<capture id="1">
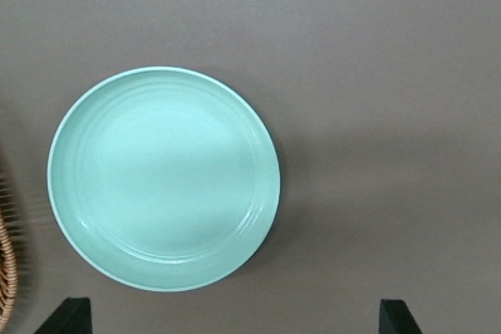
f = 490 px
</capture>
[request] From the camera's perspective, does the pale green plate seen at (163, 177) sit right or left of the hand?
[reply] left
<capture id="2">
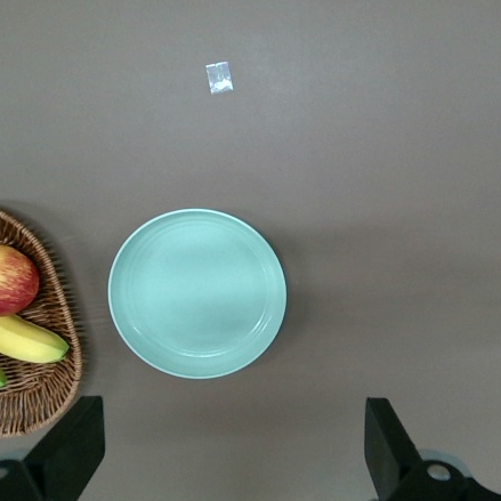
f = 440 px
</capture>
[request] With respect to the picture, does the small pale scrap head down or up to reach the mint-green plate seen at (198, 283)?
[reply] down
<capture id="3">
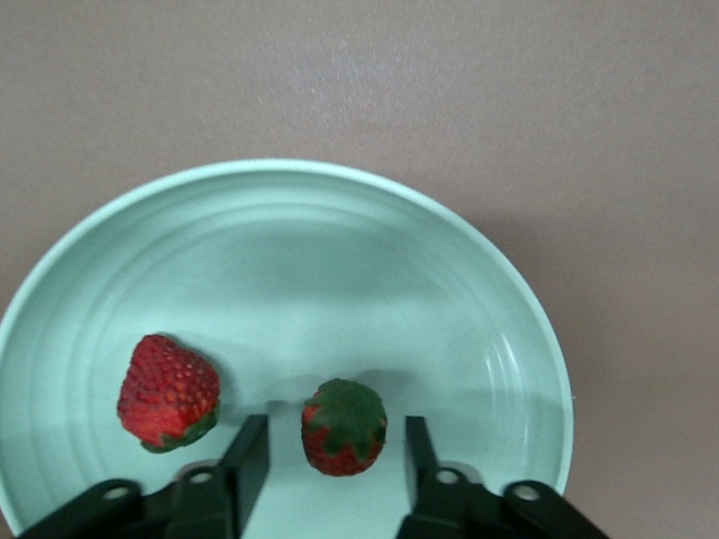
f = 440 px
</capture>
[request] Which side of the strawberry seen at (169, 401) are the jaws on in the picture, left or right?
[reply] right
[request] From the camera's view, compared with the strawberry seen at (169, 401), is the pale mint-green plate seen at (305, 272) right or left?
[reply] right
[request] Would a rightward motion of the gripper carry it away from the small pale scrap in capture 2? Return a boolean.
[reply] true
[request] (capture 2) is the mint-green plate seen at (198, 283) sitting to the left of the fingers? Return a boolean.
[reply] true
